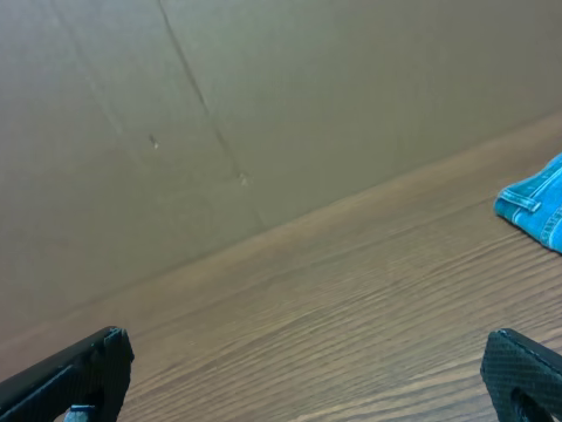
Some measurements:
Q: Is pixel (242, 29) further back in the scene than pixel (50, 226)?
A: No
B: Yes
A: A: No
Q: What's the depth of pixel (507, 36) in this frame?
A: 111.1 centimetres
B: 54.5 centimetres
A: B: 54.5 centimetres
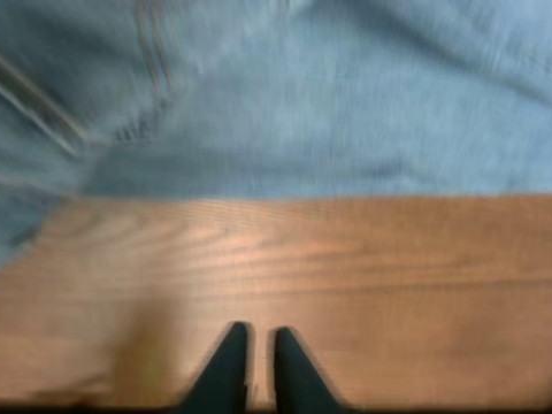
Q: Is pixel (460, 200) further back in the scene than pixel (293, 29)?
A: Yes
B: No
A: A: Yes
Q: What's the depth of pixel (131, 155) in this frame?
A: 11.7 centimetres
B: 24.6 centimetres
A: B: 24.6 centimetres
